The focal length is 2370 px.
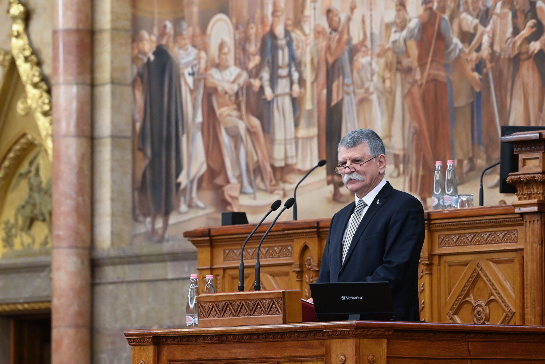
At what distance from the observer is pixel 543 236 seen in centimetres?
1397

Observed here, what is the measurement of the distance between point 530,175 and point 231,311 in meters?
2.90

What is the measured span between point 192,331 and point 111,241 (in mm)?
13228

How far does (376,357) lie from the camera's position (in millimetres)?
10241

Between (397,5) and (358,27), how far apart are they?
0.64 metres

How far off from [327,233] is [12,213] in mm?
11676

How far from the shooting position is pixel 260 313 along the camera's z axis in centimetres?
1124

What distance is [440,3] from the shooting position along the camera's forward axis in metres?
21.4

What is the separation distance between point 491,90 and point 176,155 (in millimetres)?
4982

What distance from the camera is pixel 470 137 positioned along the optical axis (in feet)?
68.5

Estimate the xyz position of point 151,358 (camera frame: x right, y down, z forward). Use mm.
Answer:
(-610, 889, 11940)

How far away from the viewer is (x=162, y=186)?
979 inches

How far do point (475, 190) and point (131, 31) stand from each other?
6083 millimetres

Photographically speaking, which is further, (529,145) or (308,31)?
(308,31)

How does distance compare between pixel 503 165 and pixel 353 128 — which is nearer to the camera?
pixel 503 165

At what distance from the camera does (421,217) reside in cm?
1166

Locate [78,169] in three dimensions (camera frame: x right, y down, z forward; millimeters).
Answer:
(-2025, -126, 24646)

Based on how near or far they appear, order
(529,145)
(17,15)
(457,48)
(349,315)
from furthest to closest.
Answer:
(17,15), (457,48), (529,145), (349,315)

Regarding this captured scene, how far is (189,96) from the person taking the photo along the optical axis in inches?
973

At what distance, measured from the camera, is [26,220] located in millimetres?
27322

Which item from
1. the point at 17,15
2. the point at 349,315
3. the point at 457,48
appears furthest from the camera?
the point at 17,15

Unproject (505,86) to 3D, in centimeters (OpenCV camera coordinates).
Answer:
(202, -83, 2056)

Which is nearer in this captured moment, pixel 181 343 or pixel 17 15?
pixel 181 343
